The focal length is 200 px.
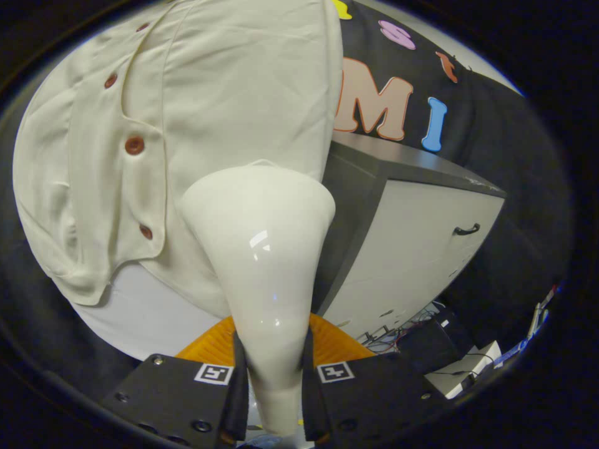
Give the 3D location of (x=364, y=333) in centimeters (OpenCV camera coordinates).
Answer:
(20.2, 36.1, 50.1)

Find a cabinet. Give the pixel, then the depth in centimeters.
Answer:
(422, 244), 23.9 centimeters

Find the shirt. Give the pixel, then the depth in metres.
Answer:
(198, 125), 0.115 metres

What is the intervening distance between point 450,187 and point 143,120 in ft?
1.00

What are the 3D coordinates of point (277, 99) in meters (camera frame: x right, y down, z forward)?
(-0.013, -0.104, 0.122)

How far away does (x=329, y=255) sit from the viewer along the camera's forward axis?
21.7 centimetres

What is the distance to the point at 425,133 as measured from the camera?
64.0 cm

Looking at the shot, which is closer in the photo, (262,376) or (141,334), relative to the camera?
(262,376)

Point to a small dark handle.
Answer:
(464,232)

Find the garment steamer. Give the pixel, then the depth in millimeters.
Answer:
(264, 262), 110 millimeters

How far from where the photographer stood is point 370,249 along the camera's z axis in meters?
0.20

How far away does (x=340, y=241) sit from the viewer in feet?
0.65

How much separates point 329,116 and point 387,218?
11.4 cm

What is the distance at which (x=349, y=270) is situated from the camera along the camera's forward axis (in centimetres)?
21.3

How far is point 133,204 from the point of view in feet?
0.39

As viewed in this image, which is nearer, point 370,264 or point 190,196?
point 190,196

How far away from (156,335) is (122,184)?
23.5cm

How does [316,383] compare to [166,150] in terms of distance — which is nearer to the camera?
[316,383]

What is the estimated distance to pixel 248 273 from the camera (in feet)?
0.35

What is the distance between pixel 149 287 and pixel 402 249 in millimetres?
289

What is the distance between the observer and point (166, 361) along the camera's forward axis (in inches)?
2.11
